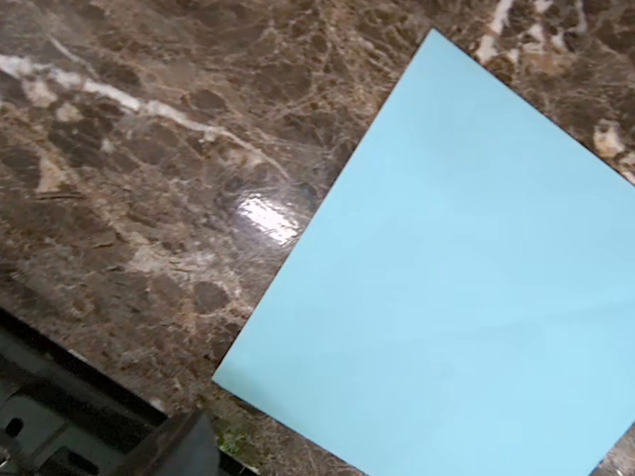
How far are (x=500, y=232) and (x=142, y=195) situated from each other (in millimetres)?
163

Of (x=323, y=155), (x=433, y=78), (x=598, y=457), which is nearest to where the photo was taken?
(x=433, y=78)

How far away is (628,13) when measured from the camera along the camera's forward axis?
0.555 ft

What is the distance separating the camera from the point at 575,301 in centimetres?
21.3

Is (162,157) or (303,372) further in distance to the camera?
(303,372)

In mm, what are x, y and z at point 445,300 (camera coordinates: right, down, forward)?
(61, 28, 225)

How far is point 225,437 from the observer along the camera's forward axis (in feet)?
0.885

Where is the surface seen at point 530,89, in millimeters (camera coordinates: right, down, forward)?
(92, -60, 187)

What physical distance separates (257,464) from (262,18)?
0.670 feet

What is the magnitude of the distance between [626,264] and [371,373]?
0.132m

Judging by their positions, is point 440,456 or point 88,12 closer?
point 88,12

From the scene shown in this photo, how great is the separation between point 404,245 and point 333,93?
0.072 meters

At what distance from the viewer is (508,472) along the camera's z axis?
0.811ft

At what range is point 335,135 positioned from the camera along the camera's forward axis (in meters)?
0.211

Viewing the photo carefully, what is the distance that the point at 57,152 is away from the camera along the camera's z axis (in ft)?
0.781

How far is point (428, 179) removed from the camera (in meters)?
0.208

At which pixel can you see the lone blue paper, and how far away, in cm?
[480,286], 21.9 cm

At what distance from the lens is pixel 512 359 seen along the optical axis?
0.746 ft
